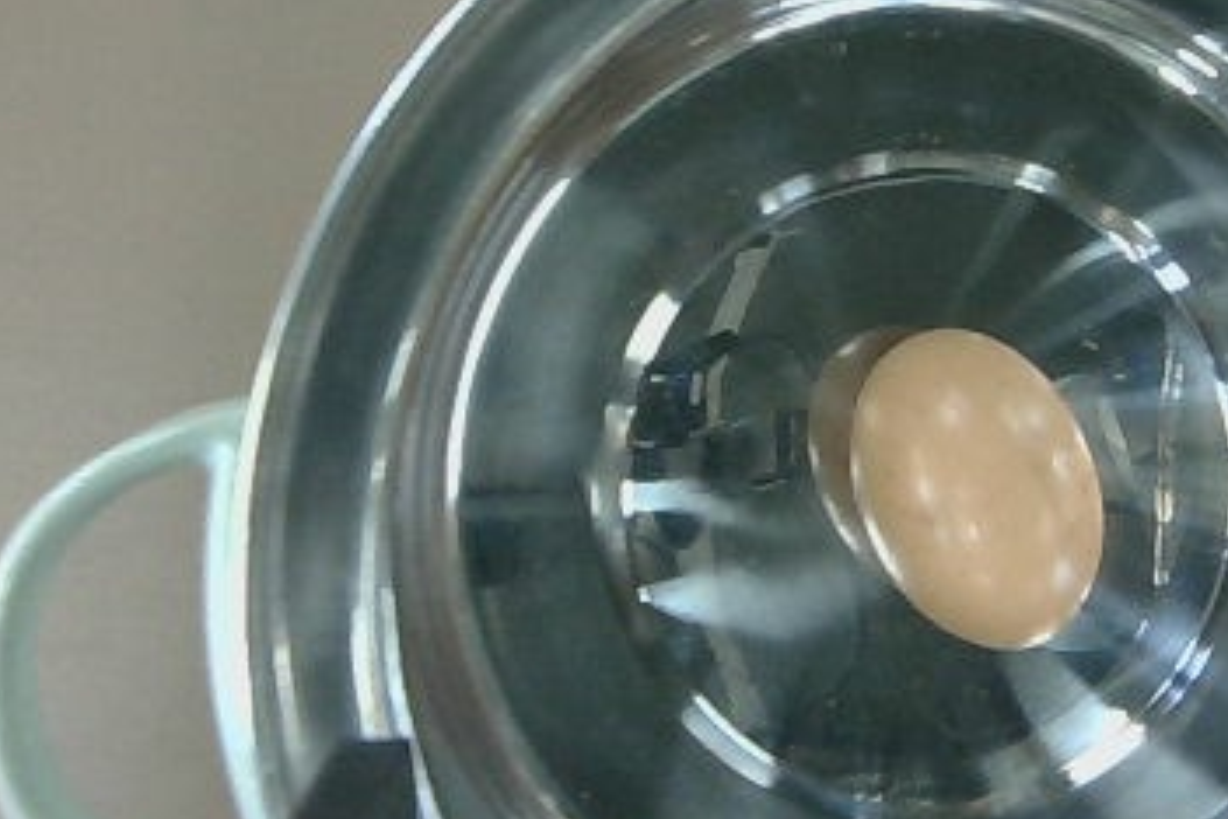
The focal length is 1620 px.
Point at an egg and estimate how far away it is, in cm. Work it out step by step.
Position in the image: (970, 463)
Opposite edges: (922, 335), (1032, 644)
Size in pixels = sqrt((1032 - 922)^2 + (644 - 335)^2) = 328 px
Actual size ≈ 5.8 cm
Distance from the camera = focal length * actual size / size in pixels = 1620 * 5.8 / 328 = 28.6 cm
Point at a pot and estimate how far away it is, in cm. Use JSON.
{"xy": [1135, 64], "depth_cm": 30.7}
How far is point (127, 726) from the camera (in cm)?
33.5
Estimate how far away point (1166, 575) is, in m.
0.331
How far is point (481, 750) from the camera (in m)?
0.279
